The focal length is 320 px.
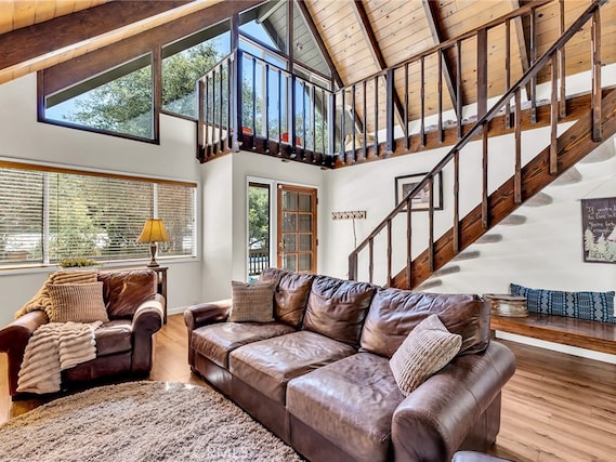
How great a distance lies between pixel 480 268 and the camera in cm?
385

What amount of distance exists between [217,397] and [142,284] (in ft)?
4.89

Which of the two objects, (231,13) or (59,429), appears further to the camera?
(231,13)

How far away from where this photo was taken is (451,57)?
435 centimetres

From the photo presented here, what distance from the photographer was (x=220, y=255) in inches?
177

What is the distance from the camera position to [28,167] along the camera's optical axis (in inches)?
139

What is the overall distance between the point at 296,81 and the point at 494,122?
9.05 ft

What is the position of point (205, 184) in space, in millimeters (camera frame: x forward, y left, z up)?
(4865, 1601, 722)

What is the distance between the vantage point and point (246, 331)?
8.45 ft

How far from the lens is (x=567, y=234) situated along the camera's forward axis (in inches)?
130

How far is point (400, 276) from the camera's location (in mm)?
3323

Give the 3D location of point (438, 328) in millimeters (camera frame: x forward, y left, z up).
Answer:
(1786, -735, -548)

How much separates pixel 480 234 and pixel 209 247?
3.59 metres

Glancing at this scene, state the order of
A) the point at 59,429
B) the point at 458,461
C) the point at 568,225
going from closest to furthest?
the point at 458,461, the point at 59,429, the point at 568,225

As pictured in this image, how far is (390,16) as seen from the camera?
469cm

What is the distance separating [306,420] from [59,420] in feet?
5.64

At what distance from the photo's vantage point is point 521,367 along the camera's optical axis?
9.88 feet

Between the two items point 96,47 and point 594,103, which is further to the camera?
point 96,47

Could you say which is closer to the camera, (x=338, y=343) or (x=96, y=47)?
(x=338, y=343)

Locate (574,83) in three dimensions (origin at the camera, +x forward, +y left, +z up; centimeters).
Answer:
(376, -313, 173)

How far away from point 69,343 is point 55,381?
28 centimetres

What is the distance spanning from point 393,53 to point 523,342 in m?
4.44

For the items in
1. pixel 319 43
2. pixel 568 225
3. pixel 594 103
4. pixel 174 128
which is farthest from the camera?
pixel 319 43
